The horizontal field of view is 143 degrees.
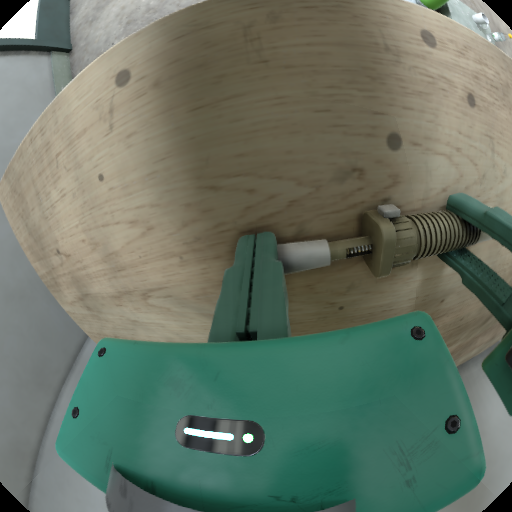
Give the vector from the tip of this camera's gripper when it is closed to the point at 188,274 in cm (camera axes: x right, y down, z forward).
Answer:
(-5.5, 2.9, 0.6)

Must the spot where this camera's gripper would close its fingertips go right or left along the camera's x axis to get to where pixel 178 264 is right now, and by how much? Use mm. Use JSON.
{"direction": "left", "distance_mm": 61}

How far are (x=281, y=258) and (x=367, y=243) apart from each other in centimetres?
5.1

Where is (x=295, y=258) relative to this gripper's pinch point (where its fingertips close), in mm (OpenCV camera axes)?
(18, 17, -37)

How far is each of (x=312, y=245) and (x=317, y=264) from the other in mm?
11

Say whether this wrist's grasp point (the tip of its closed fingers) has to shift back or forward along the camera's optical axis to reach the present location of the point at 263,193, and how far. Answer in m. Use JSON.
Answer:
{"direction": "back", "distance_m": 0.032}

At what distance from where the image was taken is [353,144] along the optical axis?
0.092 meters

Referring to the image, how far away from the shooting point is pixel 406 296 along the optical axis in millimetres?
156

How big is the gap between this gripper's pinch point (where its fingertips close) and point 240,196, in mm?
38

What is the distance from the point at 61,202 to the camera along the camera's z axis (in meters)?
0.117

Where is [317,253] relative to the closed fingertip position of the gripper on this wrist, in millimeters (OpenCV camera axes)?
(30, 14, -38)

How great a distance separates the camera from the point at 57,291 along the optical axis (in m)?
0.190

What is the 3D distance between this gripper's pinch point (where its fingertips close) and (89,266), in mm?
169

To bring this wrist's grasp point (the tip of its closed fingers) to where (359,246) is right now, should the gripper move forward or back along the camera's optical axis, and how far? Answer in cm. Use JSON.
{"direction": "back", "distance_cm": 3.8}

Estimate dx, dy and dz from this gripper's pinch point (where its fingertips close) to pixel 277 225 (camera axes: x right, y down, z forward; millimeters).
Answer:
(10, -3, -21)

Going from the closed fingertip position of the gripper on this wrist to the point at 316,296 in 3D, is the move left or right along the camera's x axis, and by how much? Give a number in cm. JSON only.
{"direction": "right", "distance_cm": 4.5}

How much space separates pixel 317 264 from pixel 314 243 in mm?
12

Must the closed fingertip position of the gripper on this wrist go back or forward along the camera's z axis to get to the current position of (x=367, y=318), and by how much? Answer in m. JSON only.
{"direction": "forward", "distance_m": 0.028}

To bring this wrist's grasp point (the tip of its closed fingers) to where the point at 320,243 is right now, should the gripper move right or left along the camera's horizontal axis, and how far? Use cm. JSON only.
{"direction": "right", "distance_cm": 3.2}

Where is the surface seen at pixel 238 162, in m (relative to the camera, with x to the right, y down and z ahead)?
(-0.009, -0.051, 0.104)
